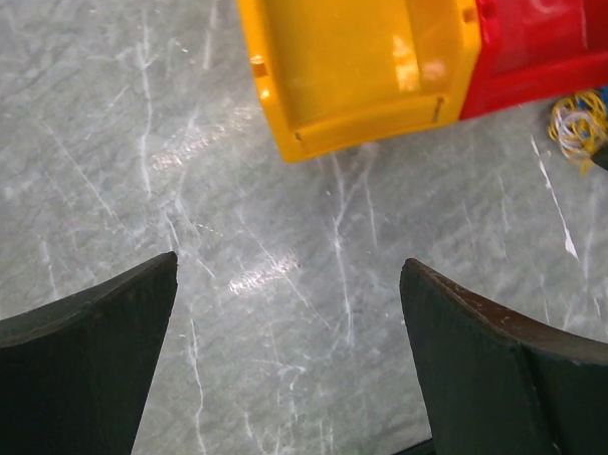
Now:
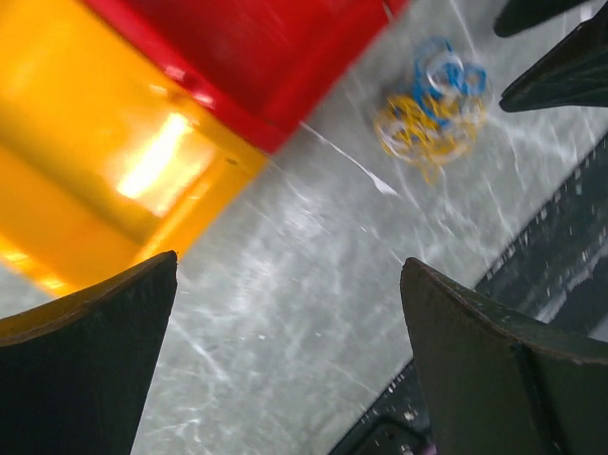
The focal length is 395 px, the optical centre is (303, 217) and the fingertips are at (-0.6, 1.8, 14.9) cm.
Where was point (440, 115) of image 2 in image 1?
out of view
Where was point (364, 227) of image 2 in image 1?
[536, 271]
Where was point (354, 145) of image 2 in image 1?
[568, 200]
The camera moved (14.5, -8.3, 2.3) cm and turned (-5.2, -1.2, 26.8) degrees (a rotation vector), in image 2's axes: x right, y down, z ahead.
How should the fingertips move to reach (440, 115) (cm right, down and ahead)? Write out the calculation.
In image 1: out of view, so can't triangulate
Estimated depth ≈ 23.7 cm
Right of the camera = (x - centre x) · depth / focal length = (440 - 303) · 23.7 / 395 = 8.2 cm
Down from the camera = (y - centre y) · depth / focal length = (115 - 217) · 23.7 / 395 = -6.1 cm
From the fingertips = (right, down, depth) - fingertips = (8.2, -6.1, 23.7) - (-0.6, 1.8, 14.9) = (8.8, -7.9, 8.8) cm
Between the fingers? no
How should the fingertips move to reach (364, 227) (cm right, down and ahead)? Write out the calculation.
In image 1: (536, 271)
Lens distortion: small
Corrected for the turn = (536, 271) rotated by (5.2, 1.2, -26.8) degrees = (539, 122)
Parallax in x = 539 - 364 = 175 px
Pixels from centre = 539 - 303 = 236 px
Depth = (focal length · move right - pixels from centre · move ahead) / parallax = (395 · 14.5 - 236 · 2.3) / 175 = (5727.5 - 542.8) / 175 = 5184.7 / 175 = 29.6 cm
Right of the camera = (x - centre x) · depth / focal length = (364 - 303) · 29.6 / 395 = 4.6 cm
Down from the camera = (y - centre y) · depth / focal length = (227 - 217) · 29.6 / 395 = 0.7 cm
From the fingertips = (right, down, depth) - fingertips = (4.6, 0.7, 29.6) - (-0.6, 1.8, 14.9) = (5.2, -1.1, 14.7) cm
Between the fingers? no
